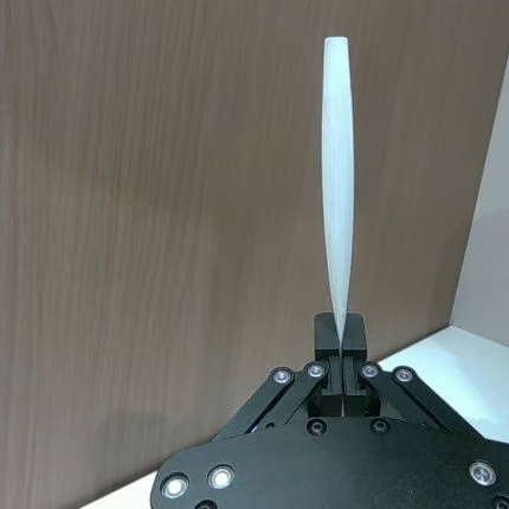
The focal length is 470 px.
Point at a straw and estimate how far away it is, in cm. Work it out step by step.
Location: (336, 178)
Edges: (337, 37), (337, 337)
Span in the image = 337 - 37 = 300 px
Actual span: about 11.0 cm
Distance = focal length * actual span / span in the image = 470 * 11.0 / 300 = 17.2 cm
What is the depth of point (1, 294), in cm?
28.0
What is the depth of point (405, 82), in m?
0.561
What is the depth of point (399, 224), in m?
0.637
